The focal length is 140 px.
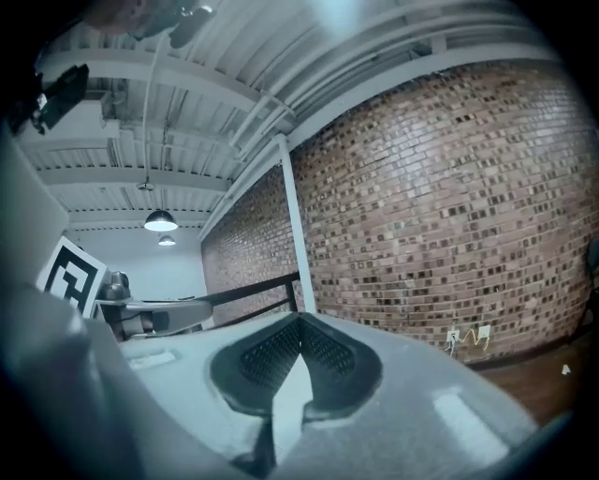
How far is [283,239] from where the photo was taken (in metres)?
1.665

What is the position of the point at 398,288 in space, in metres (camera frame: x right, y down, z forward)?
(0.696, 0.335, 0.883)

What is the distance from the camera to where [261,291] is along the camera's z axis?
1126 millimetres

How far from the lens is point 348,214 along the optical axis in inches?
44.36

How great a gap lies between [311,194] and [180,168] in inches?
95.77

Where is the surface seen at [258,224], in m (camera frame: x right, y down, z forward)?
(-0.620, -0.250, 1.997)

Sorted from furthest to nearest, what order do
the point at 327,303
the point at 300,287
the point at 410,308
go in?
the point at 300,287, the point at 327,303, the point at 410,308

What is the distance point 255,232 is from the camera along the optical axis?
6.818 ft

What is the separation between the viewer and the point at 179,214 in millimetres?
3224

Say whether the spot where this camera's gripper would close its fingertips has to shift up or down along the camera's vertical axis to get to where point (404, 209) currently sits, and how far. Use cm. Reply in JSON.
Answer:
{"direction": "up", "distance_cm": 27.6}

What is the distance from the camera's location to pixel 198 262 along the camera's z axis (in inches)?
183.48

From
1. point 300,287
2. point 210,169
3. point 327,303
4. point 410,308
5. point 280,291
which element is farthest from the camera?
point 210,169

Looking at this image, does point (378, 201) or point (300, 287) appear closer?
point (378, 201)

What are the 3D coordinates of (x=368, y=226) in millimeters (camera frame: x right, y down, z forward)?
(509, -118, 1025)

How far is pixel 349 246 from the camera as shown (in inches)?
44.60

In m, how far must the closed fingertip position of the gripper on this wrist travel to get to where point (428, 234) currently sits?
1.058

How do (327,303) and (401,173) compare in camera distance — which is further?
(327,303)

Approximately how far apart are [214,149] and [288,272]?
214.3 cm

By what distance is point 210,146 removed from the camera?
168.8cm

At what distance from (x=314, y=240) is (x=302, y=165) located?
82.1cm

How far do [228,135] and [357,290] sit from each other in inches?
91.55

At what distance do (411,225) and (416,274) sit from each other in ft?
1.096

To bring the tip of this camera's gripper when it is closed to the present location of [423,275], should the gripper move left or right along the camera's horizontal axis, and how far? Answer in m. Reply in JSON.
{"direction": "right", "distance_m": 0.825}

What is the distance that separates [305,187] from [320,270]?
0.854m

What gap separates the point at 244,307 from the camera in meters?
2.440

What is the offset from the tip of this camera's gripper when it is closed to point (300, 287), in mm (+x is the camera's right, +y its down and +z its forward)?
(-1, 441, 1394)

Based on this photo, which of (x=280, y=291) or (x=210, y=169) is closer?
(x=280, y=291)
